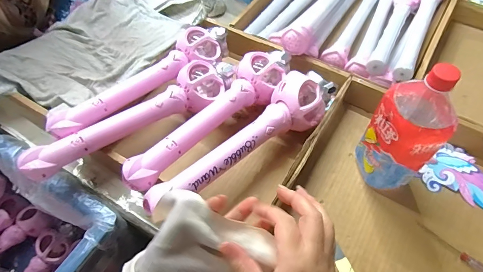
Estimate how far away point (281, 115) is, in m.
0.45
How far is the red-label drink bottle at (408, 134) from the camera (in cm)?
43.4
